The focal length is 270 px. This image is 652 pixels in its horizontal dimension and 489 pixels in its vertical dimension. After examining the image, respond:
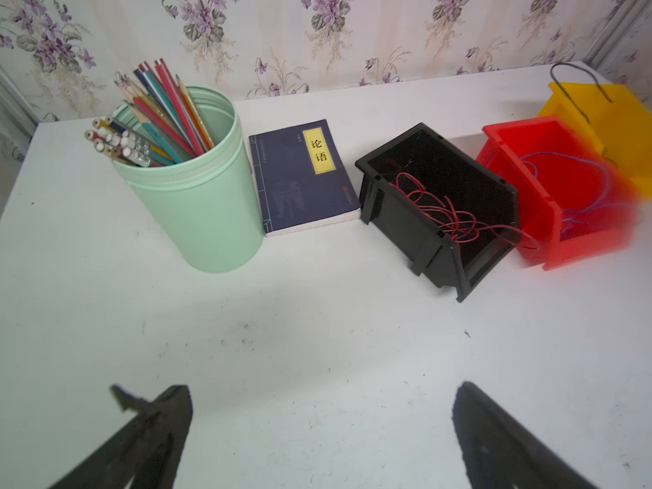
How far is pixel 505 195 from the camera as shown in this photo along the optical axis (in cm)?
30.2

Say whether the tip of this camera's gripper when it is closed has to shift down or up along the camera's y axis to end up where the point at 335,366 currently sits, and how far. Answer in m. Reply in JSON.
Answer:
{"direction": "down", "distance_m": 0.066}

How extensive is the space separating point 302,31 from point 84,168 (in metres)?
0.41

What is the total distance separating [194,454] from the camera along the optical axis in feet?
0.78

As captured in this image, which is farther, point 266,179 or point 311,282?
point 266,179

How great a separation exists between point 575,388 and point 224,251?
0.38 meters

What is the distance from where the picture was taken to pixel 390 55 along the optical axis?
1.802 ft

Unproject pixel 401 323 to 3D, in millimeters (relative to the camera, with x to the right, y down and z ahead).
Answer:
(83, 81, 305)

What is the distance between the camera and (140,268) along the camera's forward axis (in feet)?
1.06

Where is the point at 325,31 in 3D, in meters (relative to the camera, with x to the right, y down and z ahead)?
(-0.001, -0.357, 0.487)

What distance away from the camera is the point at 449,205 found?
0.37 m

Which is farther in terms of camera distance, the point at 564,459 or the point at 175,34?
the point at 175,34

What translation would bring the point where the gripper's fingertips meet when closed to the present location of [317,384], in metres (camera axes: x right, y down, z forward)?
(-0.008, 0.079, 0.175)

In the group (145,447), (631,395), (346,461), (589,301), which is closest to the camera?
(145,447)

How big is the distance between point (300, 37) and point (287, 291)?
0.43 meters

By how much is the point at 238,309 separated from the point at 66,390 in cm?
16.7

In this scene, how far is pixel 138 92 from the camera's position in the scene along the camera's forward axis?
9.03 inches

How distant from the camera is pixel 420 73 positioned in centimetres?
59.3

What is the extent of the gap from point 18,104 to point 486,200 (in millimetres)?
709

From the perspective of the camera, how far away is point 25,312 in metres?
0.29

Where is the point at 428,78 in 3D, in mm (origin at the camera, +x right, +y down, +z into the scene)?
(226, -345, 606)

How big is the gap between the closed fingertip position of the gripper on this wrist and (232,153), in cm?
19.5

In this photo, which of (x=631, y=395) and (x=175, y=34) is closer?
(x=631, y=395)

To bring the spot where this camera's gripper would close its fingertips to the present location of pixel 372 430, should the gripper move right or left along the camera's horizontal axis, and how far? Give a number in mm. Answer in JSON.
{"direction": "right", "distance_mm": 43}

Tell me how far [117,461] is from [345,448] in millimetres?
229

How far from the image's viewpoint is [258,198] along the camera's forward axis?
15.03 inches

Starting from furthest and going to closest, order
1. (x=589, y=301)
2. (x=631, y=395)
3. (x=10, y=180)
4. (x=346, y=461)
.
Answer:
(x=10, y=180), (x=589, y=301), (x=631, y=395), (x=346, y=461)
